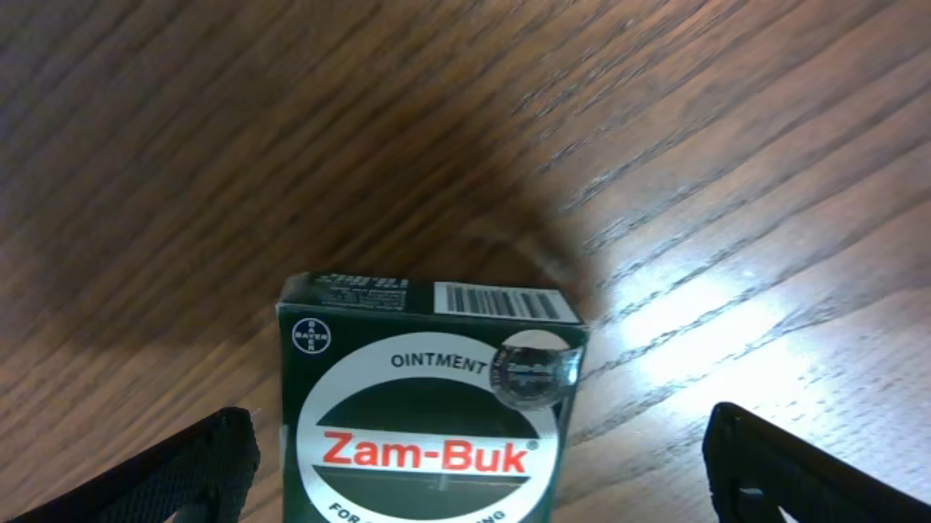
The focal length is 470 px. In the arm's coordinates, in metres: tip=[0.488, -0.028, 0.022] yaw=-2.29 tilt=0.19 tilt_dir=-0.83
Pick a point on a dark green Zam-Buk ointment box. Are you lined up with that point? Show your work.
Dark green Zam-Buk ointment box: pixel (431, 365)
Spot straight below the gripper: (465, 419)
Gap right in the image ≈ -0.007 m
Gap up in the image ≈ 0.013 m
Image right, in the arm's axes = (cos(yaw), sin(yaw)) = (cos(-2.29), sin(-2.29)) = (-0.659, -0.752)
Image up, in the arm's axes = (-sin(yaw), cos(yaw)) = (0.752, -0.659)
Move = gap right * image right + gap up * image up = -0.007 * (-0.659, -0.752) + 0.013 * (0.752, -0.659) = (0.014, -0.003) m
Goal = tip + move = (0.488, -0.028) + (0.014, -0.003) = (0.502, -0.031) m
Distance to move = sqrt(0.014^2 + (-0.003)^2) = 0.014 m
Lined up (within 0.02 m)? 0.014 < 0.02, so yes
